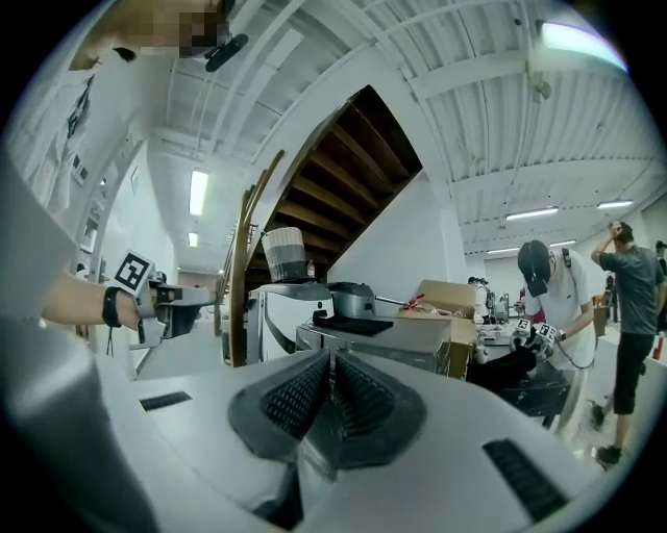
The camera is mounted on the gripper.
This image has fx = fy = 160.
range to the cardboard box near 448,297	1.37 m
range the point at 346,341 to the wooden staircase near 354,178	1.70 m
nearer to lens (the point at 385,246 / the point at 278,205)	the point at 278,205
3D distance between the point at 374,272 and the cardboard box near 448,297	0.98 m
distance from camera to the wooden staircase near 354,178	1.62 m
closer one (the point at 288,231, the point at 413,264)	the point at 288,231
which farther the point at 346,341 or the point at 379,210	the point at 379,210
